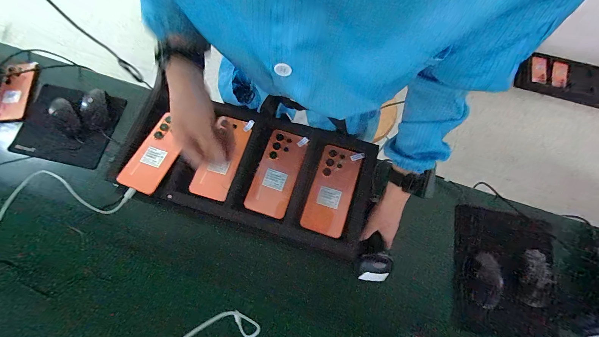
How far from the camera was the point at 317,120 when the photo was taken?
1.585 feet

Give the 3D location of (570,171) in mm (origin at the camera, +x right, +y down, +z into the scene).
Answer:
(1493, 16, 1408)

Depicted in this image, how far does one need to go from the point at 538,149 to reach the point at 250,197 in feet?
5.87

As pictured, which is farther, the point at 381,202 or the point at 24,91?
the point at 24,91

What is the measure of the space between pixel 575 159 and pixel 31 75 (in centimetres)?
235.3

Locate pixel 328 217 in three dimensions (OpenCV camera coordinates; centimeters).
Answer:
(9.7, 16.5, 86.9)

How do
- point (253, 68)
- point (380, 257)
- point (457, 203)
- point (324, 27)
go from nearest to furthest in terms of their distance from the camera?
point (324, 27), point (253, 68), point (380, 257), point (457, 203)

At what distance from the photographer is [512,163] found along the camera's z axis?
1.52 m

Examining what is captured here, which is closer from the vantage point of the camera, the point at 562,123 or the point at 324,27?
the point at 324,27

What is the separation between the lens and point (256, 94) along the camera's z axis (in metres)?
0.48

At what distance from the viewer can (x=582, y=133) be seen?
1.40 meters

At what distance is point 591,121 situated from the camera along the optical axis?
1.38m

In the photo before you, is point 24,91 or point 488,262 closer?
point 488,262

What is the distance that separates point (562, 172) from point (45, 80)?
2.27 metres

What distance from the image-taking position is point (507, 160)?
1.52 meters

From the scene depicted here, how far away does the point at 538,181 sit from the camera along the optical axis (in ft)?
4.80

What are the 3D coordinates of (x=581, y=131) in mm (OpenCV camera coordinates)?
(1545, -201, 1405)

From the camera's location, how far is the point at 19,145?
2.076 ft

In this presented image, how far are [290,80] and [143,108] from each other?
590 millimetres

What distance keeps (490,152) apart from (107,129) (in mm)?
1934

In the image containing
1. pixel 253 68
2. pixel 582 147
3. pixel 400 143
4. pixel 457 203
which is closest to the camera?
pixel 253 68

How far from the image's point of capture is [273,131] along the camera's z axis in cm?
51.6

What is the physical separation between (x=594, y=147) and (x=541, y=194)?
35.2cm
